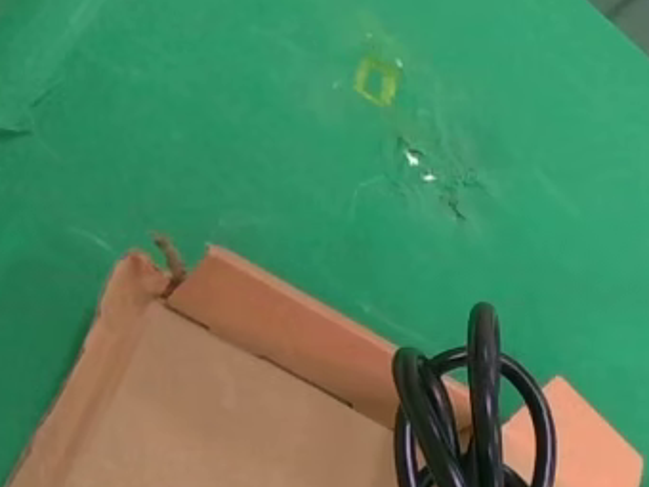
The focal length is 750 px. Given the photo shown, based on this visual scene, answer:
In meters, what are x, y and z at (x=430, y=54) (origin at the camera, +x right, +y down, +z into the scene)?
(0.082, -0.145, 0.579)

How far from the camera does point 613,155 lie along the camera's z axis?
66.3 centimetres

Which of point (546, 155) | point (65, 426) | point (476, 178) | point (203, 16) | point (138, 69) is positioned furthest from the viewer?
point (546, 155)

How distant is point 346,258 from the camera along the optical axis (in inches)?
17.92

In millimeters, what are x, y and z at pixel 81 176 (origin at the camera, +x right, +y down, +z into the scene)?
(-117, -32, 390)

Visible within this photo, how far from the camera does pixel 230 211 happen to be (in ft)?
1.400

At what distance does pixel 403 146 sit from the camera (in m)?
0.521

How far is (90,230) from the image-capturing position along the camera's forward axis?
0.381 m

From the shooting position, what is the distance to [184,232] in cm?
40.7

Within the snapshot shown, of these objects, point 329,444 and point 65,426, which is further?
point 329,444

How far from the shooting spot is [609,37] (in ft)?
2.450

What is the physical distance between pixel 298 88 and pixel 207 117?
0.074 meters

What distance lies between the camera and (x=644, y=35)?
2640mm

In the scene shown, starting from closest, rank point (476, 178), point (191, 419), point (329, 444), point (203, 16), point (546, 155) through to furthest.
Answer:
point (191, 419), point (329, 444), point (203, 16), point (476, 178), point (546, 155)

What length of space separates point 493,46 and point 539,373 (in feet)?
0.943

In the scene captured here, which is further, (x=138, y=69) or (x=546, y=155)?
(x=546, y=155)

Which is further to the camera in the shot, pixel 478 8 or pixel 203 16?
pixel 478 8

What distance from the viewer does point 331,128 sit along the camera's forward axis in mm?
493

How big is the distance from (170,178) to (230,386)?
0.117 meters

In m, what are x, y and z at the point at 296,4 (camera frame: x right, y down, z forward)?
(-0.017, -0.160, 0.524)

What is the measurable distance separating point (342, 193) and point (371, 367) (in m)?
0.133

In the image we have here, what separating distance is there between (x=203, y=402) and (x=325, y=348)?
2.51 inches

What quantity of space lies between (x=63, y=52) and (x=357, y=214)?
7.27 inches
